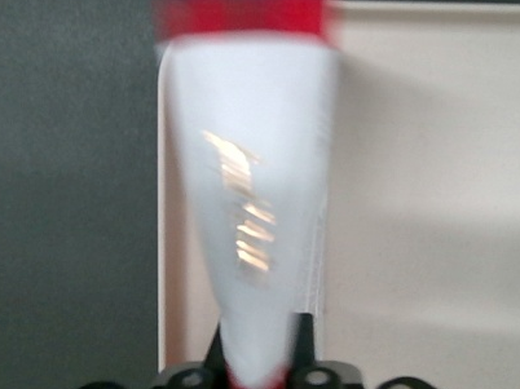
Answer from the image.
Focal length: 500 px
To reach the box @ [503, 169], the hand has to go right.
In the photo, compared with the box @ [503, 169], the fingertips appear lower.
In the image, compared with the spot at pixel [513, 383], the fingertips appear higher.
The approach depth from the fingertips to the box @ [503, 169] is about 5.9 cm.
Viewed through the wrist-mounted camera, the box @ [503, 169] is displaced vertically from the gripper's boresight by 4.6 cm up.
